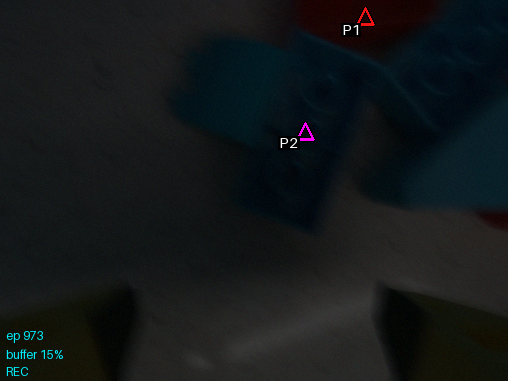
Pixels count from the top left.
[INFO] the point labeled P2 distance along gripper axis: 45 millimeters
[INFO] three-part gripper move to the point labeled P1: Right: 37 millimeters, up: 78 millimeters and forward: 57 millimeters
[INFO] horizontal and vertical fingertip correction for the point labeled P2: Right: 17 millimeters and up: 40 millimeters
